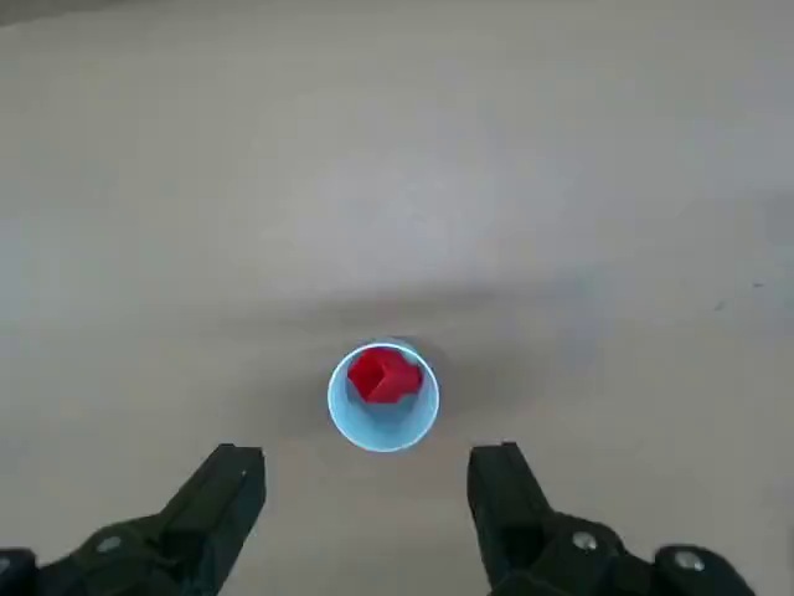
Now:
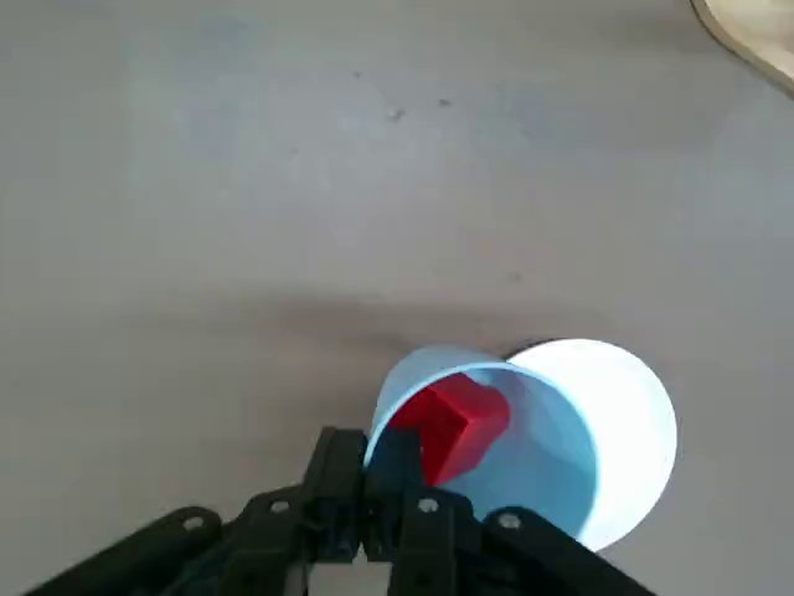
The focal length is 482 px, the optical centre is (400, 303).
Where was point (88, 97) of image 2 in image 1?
[488, 356]
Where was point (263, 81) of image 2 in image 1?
[613, 310]
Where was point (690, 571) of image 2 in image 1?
out of view
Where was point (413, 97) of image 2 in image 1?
[731, 290]
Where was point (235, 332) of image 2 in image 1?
[621, 504]
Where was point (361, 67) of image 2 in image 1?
[686, 279]
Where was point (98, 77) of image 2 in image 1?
[493, 340]
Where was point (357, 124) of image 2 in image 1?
[690, 322]
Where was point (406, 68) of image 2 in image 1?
[721, 270]
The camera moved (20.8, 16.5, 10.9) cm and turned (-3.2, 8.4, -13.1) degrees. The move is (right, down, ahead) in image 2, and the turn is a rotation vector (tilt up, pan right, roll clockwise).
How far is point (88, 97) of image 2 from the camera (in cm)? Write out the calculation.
Match in image 1: (488, 356)
Lens distortion: small
Without the rotation = (488, 356) rotated by (3.2, -8.4, 13.1) degrees = (406, 339)
Disparity in x = 406 - 88 = 318 px
Pixels from centre = 406 - 400 = 6 px
Depth = (focal length * move right - pixels from centre * move ahead) / disparity = (482 * 20.8 - 6 * 10.9) / 318 = (10025.6 - 65.4) / 318 = 9960.2 / 318 = 31.3 cm
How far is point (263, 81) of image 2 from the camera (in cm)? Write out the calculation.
Match in image 1: (613, 310)
Lens distortion: small
Without the rotation = (613, 310) rotated by (3.2, -8.4, 13.1) degrees = (530, 321)
Disparity in x = 530 - 263 = 267 px
Pixels from centre = 530 - 400 = 130 px
Depth = (focal length * move right - pixels from centre * move ahead) / disparity = (482 * 20.8 - 130 * 10.9) / 267 = (10025.6 - 1417) / 267 = 8608.6 / 267 = 32.2 cm
